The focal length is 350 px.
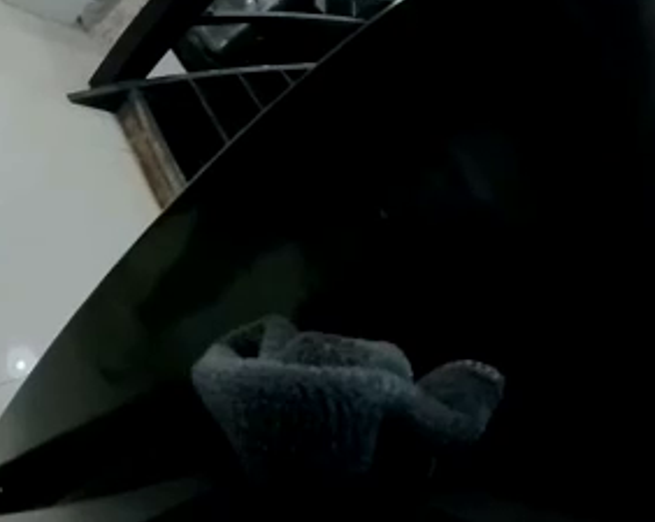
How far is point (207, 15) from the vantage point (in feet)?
4.29

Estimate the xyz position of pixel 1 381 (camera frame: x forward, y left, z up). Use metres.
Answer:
(0.592, 0.761, -0.271)

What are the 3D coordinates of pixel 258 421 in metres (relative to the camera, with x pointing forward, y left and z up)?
(0.079, 0.017, -0.039)

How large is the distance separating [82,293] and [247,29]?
7.151 feet

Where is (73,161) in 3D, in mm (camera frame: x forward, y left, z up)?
(1076, 920, 382)

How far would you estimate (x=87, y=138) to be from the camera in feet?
3.87

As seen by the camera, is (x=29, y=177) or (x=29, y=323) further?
(x=29, y=177)

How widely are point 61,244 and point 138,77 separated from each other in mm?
919

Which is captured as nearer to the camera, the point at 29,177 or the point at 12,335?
the point at 12,335

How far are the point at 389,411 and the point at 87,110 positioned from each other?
1702mm

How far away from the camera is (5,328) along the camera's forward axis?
66.1 cm

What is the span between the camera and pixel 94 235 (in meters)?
1.01

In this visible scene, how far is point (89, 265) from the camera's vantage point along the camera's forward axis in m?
0.95

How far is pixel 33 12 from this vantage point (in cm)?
117.1

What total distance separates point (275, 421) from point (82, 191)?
4.345ft

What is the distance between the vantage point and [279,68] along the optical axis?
179.7 cm

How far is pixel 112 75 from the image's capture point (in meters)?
1.27

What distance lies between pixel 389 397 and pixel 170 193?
4.684 ft

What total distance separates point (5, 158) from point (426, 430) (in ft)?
4.48

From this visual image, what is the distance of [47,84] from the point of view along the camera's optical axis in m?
1.12
